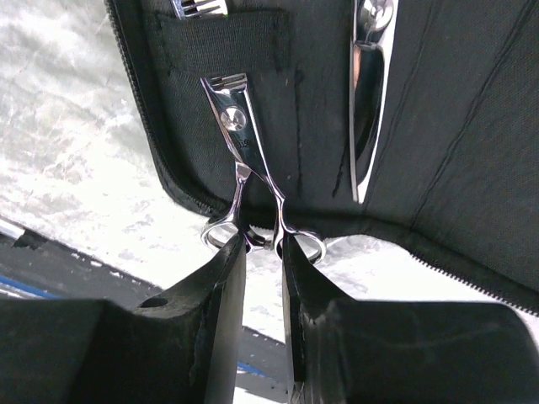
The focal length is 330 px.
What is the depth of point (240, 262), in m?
0.106
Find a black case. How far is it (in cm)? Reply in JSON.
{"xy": [453, 193], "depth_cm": 14.0}
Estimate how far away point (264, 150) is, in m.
0.129
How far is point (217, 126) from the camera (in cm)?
12.2
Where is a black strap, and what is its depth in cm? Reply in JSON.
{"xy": [244, 42], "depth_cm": 9.6}
